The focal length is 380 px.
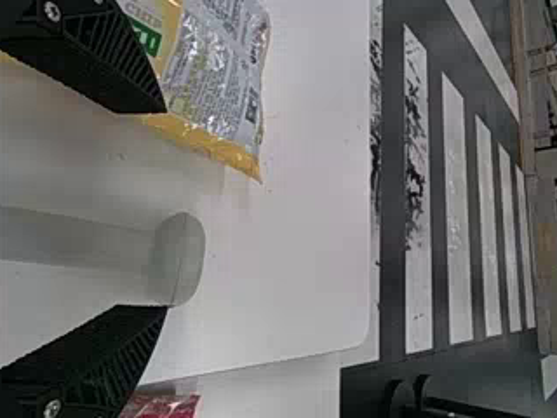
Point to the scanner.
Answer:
[178,260]

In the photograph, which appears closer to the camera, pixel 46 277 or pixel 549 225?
pixel 46 277

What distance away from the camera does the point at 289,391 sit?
0.47 metres

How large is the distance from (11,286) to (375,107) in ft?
7.17

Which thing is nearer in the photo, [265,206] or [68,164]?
[68,164]

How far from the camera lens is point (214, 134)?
0.32 meters

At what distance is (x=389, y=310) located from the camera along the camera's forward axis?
2.09m

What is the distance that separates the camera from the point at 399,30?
258.5 centimetres

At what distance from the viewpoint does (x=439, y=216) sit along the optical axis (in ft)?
9.10

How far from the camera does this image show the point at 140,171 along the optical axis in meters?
0.31

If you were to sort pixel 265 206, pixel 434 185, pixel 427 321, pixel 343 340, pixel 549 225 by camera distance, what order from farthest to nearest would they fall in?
1. pixel 549 225
2. pixel 434 185
3. pixel 427 321
4. pixel 343 340
5. pixel 265 206

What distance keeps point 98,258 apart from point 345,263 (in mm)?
328

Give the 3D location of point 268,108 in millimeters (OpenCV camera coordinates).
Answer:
(-10, -114, 431)

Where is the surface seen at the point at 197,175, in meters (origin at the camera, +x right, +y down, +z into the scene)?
(-0.074, -0.031, 0.354)

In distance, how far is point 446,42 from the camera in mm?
3333

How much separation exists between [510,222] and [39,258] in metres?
5.22

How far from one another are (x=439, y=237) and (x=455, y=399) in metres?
1.19

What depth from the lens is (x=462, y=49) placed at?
3.69 metres
